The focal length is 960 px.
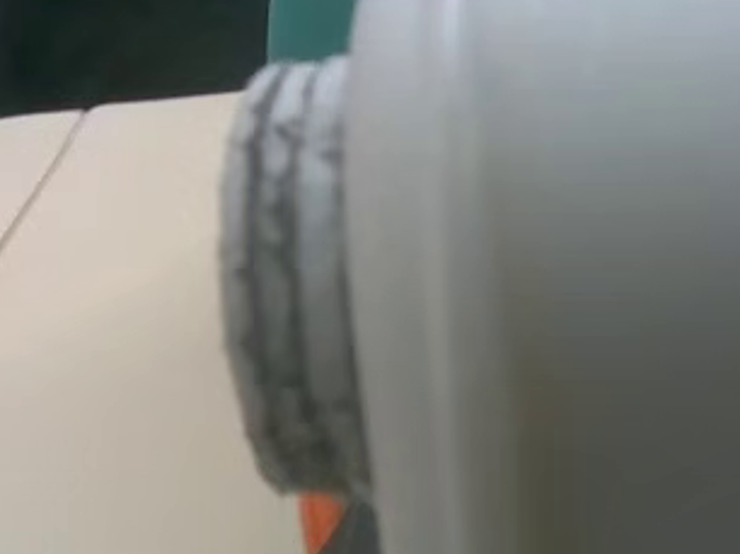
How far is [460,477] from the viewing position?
45mm

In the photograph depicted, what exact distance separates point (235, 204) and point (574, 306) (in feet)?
0.059

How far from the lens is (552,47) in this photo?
4.7cm

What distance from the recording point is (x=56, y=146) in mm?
618

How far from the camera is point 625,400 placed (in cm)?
4.4

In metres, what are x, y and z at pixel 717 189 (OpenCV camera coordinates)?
(0.017, -0.004, 0.045)

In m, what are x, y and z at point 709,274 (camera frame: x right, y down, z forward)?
(0.016, 0.000, 0.044)

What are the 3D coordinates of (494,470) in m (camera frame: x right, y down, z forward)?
(0.006, 0.009, 0.044)

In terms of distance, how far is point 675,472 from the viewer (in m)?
0.044

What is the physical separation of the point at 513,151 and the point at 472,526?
18mm

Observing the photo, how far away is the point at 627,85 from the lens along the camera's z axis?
0.151 feet

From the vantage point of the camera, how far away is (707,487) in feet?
0.146

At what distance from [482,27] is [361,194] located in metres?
0.010

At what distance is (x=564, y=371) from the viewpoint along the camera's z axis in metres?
0.044

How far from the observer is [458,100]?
4.6 cm
